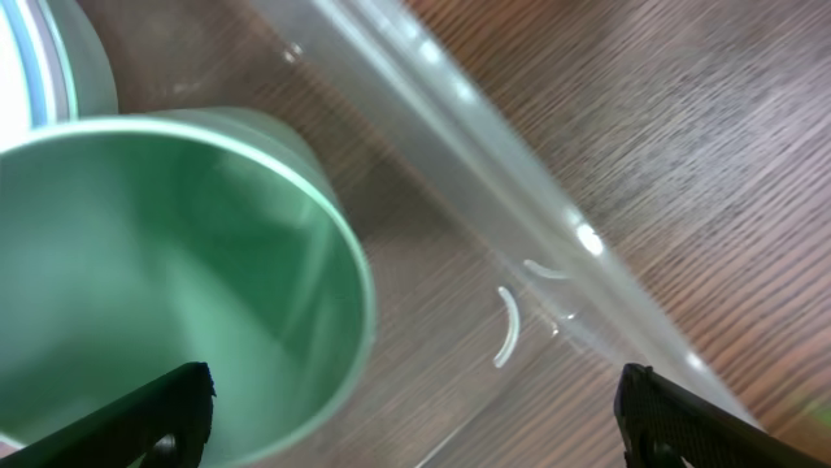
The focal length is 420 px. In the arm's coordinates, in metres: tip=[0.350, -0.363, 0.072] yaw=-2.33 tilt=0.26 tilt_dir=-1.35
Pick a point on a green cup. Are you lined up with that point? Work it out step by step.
Green cup: at (214, 259)
Going straight down, the gripper lands at: (385, 271)
Gap right in the picture ≈ -0.063 m
Gap up in the picture ≈ 0.009 m
Picture right, in the arm's axes = (cos(yaw), sin(yaw)) = (cos(-2.33), sin(-2.33)) = (-0.688, -0.725)
Picture up, in the arm's axes = (-sin(yaw), cos(yaw)) = (0.725, -0.688)
Move = gap right * picture right + gap up * picture up = -0.063 * (-0.688, -0.725) + 0.009 * (0.725, -0.688) = (0.050, 0.039) m
New position = tip + move = (0.350, -0.363) + (0.050, 0.039) = (0.400, -0.324) m
Distance to move = sqrt(0.050^2 + 0.039^2) = 0.063 m
Lined up (within 0.02 m)? 0.063 >= 0.02, so no
